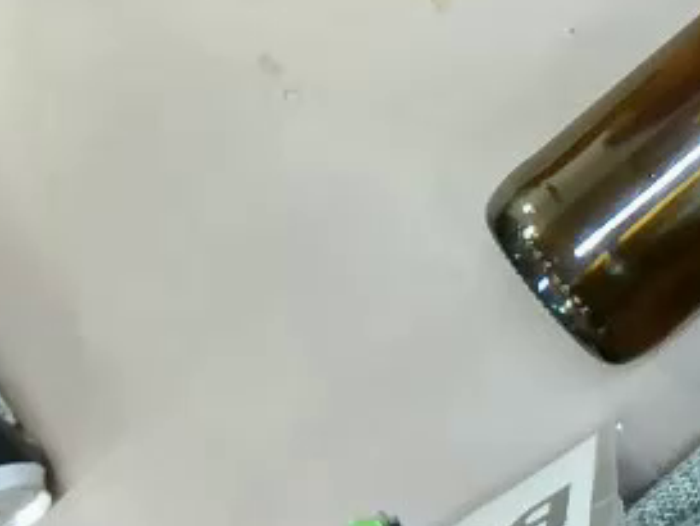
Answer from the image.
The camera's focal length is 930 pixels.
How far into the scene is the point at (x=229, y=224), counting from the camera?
Its depth is about 28.6 centimeters.
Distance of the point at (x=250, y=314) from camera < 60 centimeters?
yep
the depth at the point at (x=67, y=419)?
Looks like 30.7 centimeters.
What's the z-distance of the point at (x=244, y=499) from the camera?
The point at (x=244, y=499) sits about 27.6 centimeters away.
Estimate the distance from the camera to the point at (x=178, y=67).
About 30.1 centimeters from the camera.
